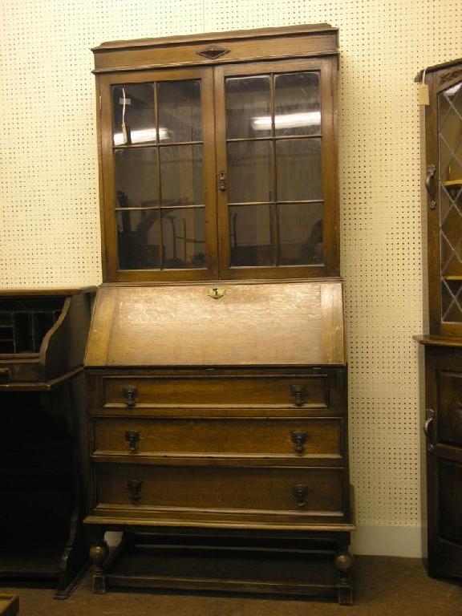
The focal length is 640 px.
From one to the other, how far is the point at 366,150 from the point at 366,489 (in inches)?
67.1

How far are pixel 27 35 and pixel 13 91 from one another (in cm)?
30

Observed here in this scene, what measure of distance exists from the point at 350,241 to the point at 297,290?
0.53 metres

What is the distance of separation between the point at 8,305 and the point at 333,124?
1.74 meters

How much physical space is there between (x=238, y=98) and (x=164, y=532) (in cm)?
216

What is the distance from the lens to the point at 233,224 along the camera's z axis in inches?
115

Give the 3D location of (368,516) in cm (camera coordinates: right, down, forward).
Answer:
(70, 106, 327)

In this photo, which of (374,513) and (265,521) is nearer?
(265,521)

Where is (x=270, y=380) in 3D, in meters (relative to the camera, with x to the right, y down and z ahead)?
(0.17, 0.30, 2.69)

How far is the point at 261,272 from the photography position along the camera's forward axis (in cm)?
289

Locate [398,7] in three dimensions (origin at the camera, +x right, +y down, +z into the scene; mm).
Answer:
(809, -1453, 3109)

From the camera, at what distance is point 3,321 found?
323cm

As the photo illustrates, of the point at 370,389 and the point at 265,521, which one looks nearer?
the point at 265,521

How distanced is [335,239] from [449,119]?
73 centimetres

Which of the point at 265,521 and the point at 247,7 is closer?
the point at 265,521

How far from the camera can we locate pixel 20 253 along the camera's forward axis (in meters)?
3.48

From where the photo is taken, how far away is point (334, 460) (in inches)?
105

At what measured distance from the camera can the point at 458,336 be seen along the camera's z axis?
282 cm

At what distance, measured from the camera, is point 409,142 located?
10.3 ft

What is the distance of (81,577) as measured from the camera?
119 inches

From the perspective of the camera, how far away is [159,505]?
279 cm
